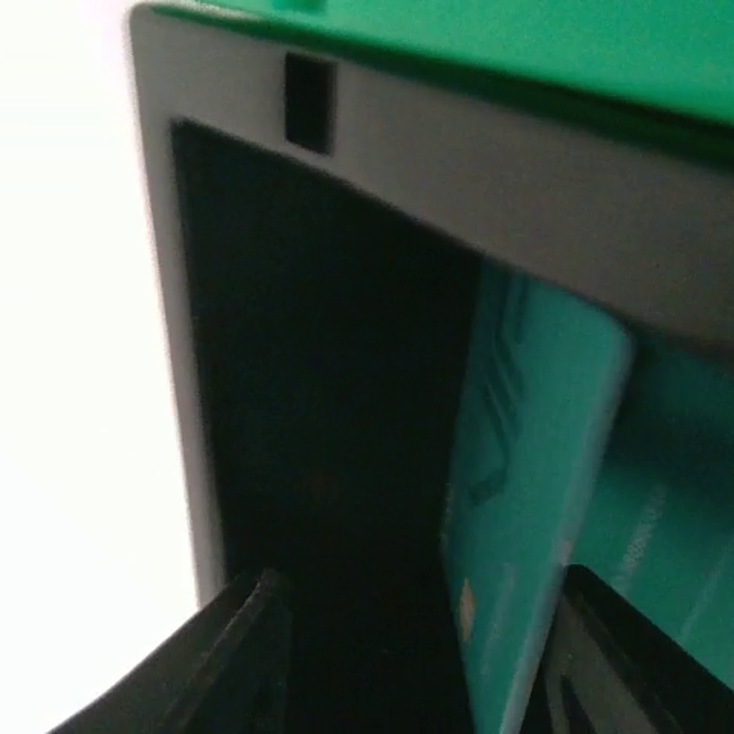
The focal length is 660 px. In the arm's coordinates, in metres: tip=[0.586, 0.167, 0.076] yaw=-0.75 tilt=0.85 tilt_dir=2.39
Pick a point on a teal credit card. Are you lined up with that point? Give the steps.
Teal credit card: pixel (532, 461)
Where the gripper would land, going straight down: (487, 565)
Error right in the picture ≈ 0.008 m
Error up in the picture ≈ 0.022 m
Picture right, in the arm's axes = (cos(yaw), sin(yaw)) = (cos(-0.75), sin(-0.75)) = (0.732, -0.682)
Picture up, in the arm's axes = (-sin(yaw), cos(yaw)) = (0.682, 0.732)
Move = error right × picture right + error up × picture up = 0.008 × (0.732, -0.682) + 0.022 × (0.682, 0.732) = (0.021, 0.011) m
New position = tip + move = (0.586, 0.167) + (0.021, 0.011) = (0.607, 0.178) m
Distance to move = √(0.021² + 0.011²) = 0.024 m
Lined up (within 0.02 m)? 0.024 ≥ 0.02, so no
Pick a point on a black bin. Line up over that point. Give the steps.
Black bin: pixel (251, 201)
Where the gripper would land, going straight down: (487, 565)
Error right in the picture ≈ -0.018 m
Error up in the picture ≈ 0.057 m
Picture right, in the arm's axes = (cos(yaw), sin(yaw)) = (cos(-0.75), sin(-0.75)) = (0.732, -0.682)
Picture up, in the arm's axes = (-sin(yaw), cos(yaw)) = (0.682, 0.732)
Move = error right × picture right + error up × picture up = -0.018 × (0.732, -0.682) + 0.057 × (0.682, 0.732) = (0.026, 0.054) m
New position = tip + move = (0.586, 0.167) + (0.026, 0.054) = (0.612, 0.221) m
Distance to move = √(0.026² + 0.054²) = 0.060 m
Lined up before the move (within 0.02 m)? 0.060 ≥ 0.02, so no
